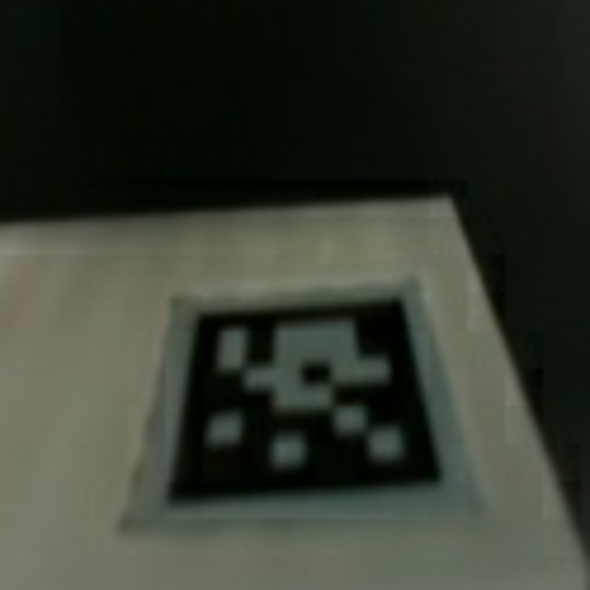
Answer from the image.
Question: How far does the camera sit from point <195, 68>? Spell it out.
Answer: Eight centimetres

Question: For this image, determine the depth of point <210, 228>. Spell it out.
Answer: Eight centimetres

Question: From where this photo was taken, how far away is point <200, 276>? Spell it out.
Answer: Eight centimetres

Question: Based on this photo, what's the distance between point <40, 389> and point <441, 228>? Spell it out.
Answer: Four centimetres

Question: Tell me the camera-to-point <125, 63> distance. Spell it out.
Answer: Eight centimetres

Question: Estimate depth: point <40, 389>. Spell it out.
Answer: Six centimetres

